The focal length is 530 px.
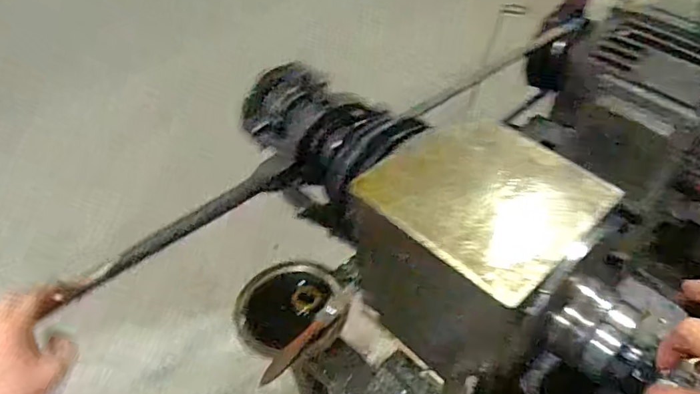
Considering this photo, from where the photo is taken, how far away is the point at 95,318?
141.8cm

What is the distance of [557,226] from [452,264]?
93 millimetres

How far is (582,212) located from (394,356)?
337 millimetres

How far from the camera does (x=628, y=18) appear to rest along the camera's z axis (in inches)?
24.69

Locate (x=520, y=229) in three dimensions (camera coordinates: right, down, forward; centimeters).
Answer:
(13.6, 2.6, 41.0)

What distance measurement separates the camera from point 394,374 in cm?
64.5

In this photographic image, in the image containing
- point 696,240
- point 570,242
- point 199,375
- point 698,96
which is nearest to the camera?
point 570,242

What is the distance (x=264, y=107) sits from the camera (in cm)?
62.8

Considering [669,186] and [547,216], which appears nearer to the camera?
[547,216]

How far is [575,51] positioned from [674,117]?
193mm

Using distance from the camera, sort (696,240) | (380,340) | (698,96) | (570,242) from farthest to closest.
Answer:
(696,240) → (380,340) → (698,96) → (570,242)

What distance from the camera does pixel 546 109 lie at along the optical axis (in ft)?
2.492

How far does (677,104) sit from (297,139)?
0.423 m

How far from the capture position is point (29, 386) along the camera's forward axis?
0.442 metres

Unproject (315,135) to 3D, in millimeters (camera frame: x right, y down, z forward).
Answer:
(-35, -66, 572)

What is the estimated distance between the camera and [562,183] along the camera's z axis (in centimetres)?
43.4

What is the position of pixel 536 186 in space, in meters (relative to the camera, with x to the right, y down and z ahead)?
(0.159, -0.009, 0.435)

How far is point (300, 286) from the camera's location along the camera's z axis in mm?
701

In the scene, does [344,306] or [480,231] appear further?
[344,306]

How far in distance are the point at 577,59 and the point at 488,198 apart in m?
0.388

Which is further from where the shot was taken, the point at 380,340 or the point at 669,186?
the point at 380,340

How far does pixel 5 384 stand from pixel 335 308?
322mm

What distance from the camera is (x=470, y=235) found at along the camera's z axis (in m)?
0.414
